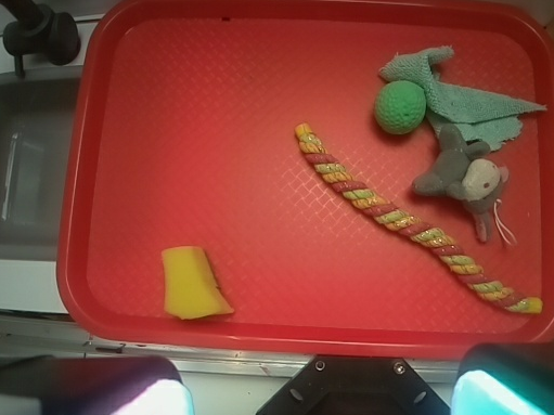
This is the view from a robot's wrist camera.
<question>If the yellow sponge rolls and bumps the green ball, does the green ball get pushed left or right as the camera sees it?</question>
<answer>Right.</answer>
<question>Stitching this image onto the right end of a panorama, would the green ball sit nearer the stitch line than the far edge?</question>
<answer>No.</answer>
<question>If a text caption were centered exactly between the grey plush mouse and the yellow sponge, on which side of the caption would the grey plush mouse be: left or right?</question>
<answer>Right.</answer>
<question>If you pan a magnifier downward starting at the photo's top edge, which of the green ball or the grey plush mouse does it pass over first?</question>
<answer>The green ball.</answer>
